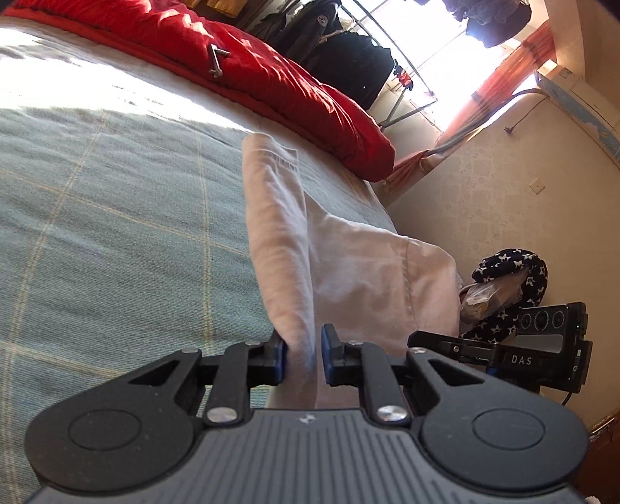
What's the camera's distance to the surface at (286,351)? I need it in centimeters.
11.3 centimeters.
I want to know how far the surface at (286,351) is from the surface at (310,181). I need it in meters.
0.549 meters.
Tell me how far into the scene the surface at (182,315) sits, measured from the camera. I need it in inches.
8.8 inches.
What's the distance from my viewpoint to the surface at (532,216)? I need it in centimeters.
136.9 centimeters.
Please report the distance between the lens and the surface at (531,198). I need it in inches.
54.3 inches.
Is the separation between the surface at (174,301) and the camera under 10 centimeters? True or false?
False.
